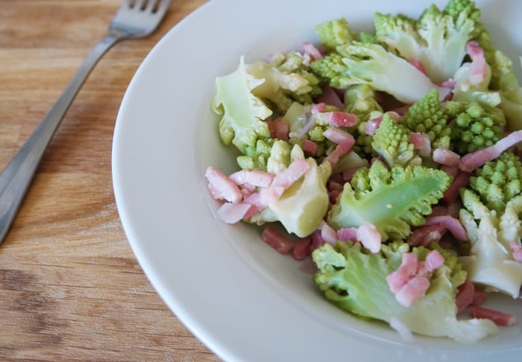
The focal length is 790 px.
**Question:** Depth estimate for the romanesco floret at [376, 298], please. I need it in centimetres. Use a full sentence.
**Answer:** From the lens, the romanesco floret at [376, 298] is about 28.9 centimetres away.

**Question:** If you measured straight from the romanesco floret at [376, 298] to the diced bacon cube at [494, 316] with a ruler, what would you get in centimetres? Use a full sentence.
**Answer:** The Euclidean distance from the romanesco floret at [376, 298] to the diced bacon cube at [494, 316] measures 4.9 centimetres.

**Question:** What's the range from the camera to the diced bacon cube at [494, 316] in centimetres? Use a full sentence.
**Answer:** In this image, the depth of the diced bacon cube at [494, 316] is roughly 30.1 centimetres.

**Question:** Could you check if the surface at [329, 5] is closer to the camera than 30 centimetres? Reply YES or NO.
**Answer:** NO.

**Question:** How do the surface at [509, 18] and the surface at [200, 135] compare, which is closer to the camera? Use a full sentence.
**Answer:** Of the two, the surface at [509, 18] and the surface at [200, 135], the one nearest the camera is the surface at [200, 135].

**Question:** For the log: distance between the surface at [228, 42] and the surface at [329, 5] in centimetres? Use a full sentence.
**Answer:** The real-world distance between the surface at [228, 42] and the surface at [329, 5] is approximately 5.9 centimetres.

